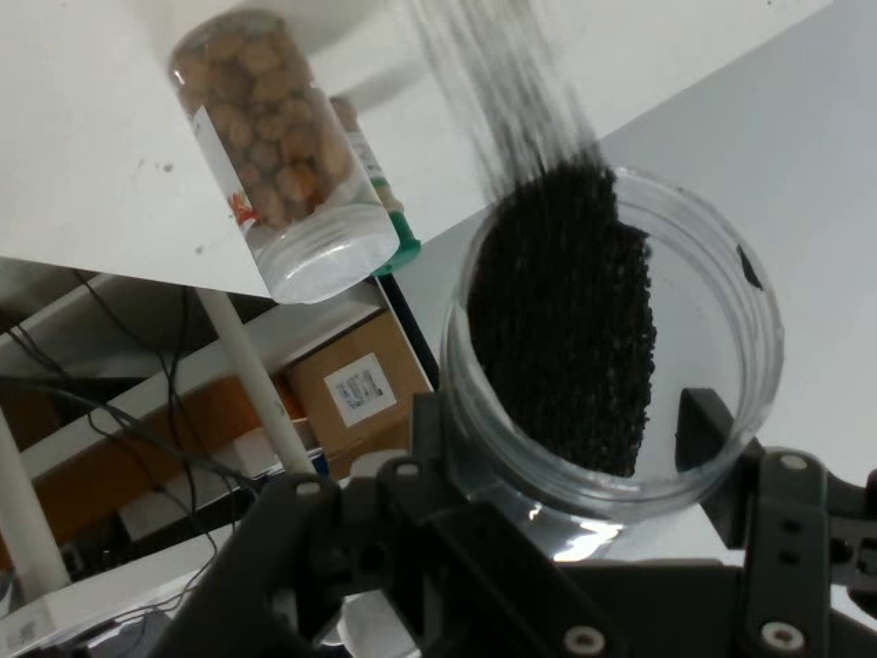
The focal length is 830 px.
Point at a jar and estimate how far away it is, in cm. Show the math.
Location: (315, 225)
Opposite edges: (219, 183), (339, 126)
Apparent span = √((339 − 219)² + (183 − 126)²) = 133 px
Actual span ≈ 6.0 cm
Distance from the camera = focal length × actual span ÷ apparent span = 830 × 6.0 ÷ 133 = 37.4 cm
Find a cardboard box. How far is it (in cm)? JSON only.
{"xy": [354, 387], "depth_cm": 140.9}
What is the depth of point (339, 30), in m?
0.424
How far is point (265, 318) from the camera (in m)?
1.306
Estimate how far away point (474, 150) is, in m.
0.663
